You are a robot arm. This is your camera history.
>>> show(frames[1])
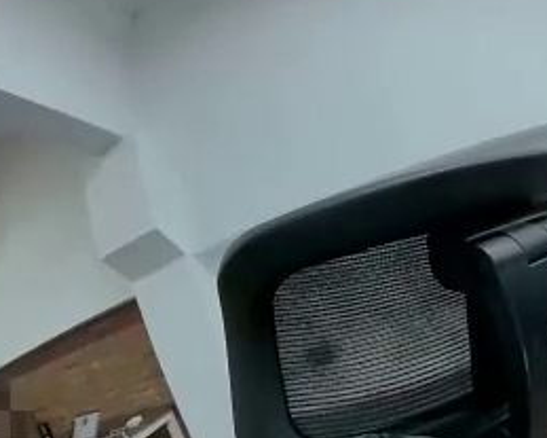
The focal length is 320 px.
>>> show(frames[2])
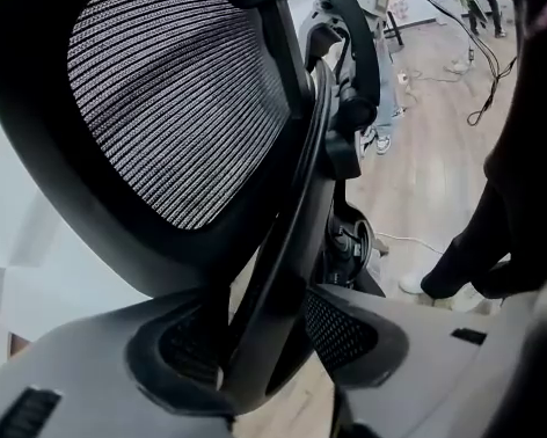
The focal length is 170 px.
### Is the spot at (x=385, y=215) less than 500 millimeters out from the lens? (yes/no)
No

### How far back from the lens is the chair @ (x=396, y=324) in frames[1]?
163 millimeters

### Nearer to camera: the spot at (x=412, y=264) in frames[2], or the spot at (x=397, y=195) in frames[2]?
The spot at (x=412, y=264) in frames[2]

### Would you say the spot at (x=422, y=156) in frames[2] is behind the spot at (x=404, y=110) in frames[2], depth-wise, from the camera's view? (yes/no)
No

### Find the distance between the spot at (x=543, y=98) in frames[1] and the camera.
1115 millimeters

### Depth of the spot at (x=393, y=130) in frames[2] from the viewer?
1216 millimeters

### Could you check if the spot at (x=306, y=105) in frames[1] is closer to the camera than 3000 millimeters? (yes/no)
Yes

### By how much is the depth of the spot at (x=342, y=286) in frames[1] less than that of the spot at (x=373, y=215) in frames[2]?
909 millimeters

